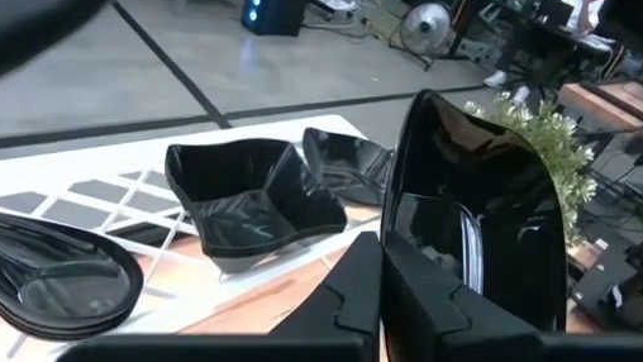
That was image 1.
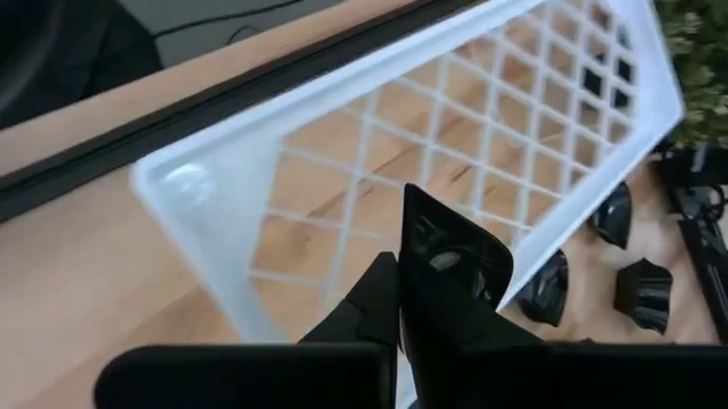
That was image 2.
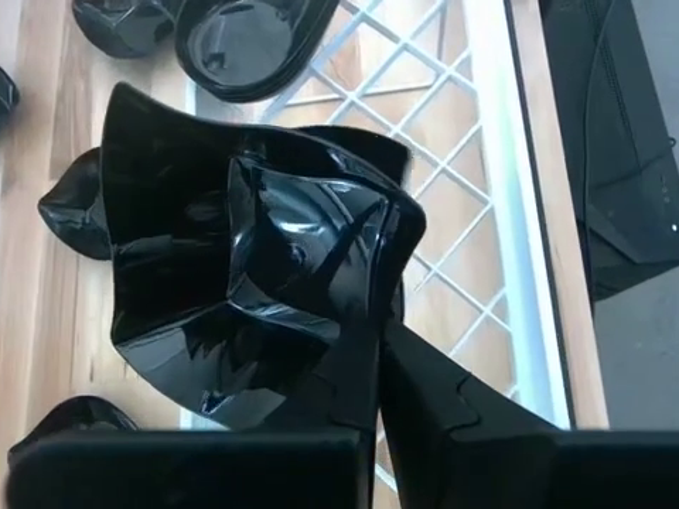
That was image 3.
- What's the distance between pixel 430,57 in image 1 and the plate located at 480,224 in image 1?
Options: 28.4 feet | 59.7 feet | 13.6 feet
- 13.6 feet
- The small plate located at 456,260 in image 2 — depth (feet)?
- 0.4 feet
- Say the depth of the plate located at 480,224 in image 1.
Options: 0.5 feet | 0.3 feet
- 0.5 feet
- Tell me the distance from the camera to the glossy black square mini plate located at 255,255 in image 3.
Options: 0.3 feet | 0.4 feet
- 0.4 feet
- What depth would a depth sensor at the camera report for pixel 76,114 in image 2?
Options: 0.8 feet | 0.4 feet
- 0.8 feet
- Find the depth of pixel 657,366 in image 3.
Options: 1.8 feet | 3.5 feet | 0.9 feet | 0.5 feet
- 3.5 feet
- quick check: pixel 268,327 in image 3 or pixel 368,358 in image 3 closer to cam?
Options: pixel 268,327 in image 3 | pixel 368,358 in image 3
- pixel 368,358 in image 3
